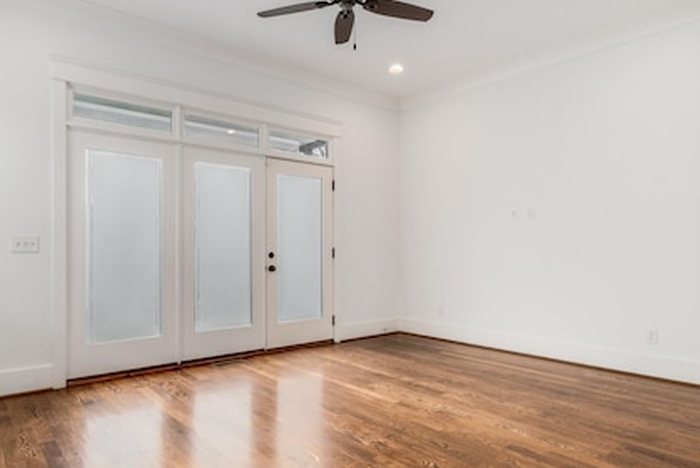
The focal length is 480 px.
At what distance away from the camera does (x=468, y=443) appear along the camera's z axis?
2769 millimetres

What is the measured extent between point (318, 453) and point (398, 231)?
162 inches

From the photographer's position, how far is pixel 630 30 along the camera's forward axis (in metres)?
4.38

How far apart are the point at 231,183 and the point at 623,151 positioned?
12.2 ft

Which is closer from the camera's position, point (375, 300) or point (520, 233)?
point (520, 233)

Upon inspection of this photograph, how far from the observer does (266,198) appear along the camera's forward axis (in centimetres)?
512

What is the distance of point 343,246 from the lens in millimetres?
5815

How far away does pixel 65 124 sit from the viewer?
12.5 feet

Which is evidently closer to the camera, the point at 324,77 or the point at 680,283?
the point at 680,283

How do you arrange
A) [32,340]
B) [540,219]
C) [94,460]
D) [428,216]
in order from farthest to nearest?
[428,216] → [540,219] → [32,340] → [94,460]

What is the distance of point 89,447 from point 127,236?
6.55ft

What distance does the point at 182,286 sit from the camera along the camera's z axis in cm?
444

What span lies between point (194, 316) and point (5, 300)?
156 cm

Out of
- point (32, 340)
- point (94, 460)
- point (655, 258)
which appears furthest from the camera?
point (655, 258)

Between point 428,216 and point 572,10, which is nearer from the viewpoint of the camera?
point 572,10

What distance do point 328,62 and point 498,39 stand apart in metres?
1.75

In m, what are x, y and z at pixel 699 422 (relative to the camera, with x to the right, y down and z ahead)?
(2.24, 1.21, 3.18)

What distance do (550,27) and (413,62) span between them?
1374 millimetres

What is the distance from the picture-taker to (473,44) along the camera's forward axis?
189 inches

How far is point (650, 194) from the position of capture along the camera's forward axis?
4.28 meters

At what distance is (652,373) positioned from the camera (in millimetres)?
4211

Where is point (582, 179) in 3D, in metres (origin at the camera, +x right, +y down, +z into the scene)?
(2.23, -0.52, 4.72)

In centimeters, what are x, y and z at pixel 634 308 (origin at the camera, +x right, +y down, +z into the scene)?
(250, 66, 435)
